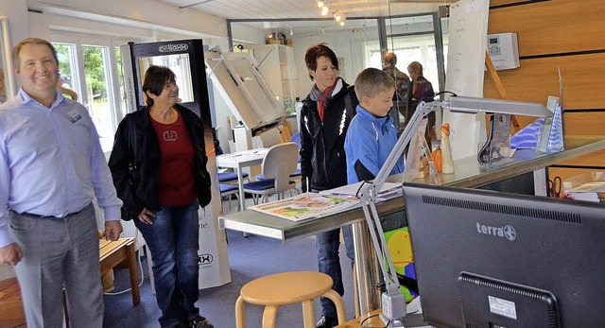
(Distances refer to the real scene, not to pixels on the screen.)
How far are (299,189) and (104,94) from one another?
2.51 metres

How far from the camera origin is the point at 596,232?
3.70ft

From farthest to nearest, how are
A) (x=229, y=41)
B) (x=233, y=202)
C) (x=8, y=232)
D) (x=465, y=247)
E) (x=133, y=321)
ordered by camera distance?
1. (x=229, y=41)
2. (x=233, y=202)
3. (x=133, y=321)
4. (x=8, y=232)
5. (x=465, y=247)

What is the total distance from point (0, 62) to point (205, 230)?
172cm

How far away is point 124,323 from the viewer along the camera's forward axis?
4.25 m

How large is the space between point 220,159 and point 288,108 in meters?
5.44

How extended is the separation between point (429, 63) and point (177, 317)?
350 cm

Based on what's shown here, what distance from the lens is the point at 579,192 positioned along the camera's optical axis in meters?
2.77

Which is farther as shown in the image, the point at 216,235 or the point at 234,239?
the point at 234,239

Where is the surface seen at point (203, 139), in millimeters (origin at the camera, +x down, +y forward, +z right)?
(-140, 3943, -562)

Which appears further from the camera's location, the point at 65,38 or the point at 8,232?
the point at 65,38

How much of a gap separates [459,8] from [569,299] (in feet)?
10.9

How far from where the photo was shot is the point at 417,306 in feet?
6.45

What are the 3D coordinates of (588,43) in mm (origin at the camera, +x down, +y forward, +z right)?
(-710, 4062, 1677)

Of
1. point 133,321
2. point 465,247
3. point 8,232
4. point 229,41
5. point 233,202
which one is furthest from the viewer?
point 229,41

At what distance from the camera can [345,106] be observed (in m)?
3.42

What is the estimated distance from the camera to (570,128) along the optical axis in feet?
13.9

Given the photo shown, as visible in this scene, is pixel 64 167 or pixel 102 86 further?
pixel 102 86

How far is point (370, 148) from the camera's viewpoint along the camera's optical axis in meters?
2.76

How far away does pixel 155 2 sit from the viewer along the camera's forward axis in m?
7.85

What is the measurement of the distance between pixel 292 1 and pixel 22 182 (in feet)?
22.7

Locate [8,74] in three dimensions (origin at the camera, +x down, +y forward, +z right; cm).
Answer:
(-57, 443, -188)

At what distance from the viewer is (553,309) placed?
123cm
